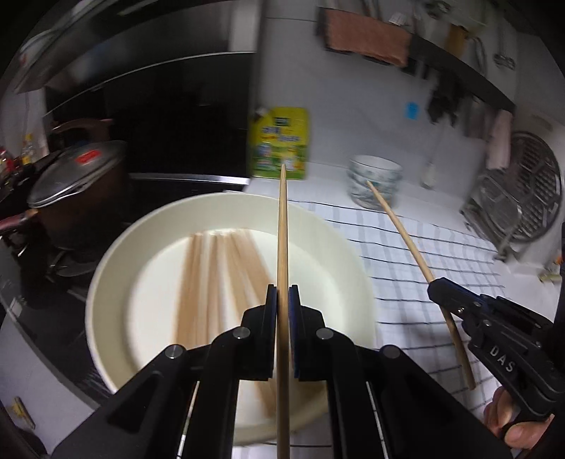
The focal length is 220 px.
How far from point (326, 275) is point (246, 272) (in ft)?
0.337

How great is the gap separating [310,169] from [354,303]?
0.393 m

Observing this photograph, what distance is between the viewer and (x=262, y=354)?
72mm

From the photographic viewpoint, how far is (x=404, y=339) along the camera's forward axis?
9.08 inches

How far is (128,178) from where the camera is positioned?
0.271 meters

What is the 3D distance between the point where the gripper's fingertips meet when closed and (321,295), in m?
0.136

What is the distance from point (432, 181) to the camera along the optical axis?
0.487 metres

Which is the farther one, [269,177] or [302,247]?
[269,177]

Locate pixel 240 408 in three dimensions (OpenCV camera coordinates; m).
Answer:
(-0.037, 0.155, 0.147)

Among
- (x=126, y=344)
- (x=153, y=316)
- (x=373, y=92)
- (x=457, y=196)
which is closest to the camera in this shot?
(x=126, y=344)

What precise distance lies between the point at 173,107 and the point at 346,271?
1.574 ft

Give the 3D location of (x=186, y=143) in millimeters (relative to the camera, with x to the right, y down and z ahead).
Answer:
(-223, -219, 438)

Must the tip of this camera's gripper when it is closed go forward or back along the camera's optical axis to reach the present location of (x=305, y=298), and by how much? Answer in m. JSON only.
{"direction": "forward", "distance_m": 0.118}

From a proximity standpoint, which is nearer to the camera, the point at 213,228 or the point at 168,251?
the point at 168,251

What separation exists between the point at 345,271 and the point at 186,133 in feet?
1.449

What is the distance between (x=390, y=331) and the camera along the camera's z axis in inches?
9.49

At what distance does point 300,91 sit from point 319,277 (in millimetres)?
412

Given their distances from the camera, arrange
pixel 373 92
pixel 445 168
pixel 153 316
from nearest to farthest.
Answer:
1. pixel 153 316
2. pixel 373 92
3. pixel 445 168

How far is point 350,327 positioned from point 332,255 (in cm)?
9.3

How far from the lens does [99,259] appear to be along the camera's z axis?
0.235 m

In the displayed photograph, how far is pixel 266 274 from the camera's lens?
264mm

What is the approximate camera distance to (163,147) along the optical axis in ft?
1.458

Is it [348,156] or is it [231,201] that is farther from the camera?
[348,156]

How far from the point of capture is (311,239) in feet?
0.944

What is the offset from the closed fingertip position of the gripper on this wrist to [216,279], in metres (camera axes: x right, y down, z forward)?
(-0.079, 0.017, 0.121)

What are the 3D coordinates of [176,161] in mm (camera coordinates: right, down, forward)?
(-263, -187, 470)

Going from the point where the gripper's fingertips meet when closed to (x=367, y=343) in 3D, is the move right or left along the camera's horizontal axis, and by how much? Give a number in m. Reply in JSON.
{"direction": "right", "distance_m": 0.073}
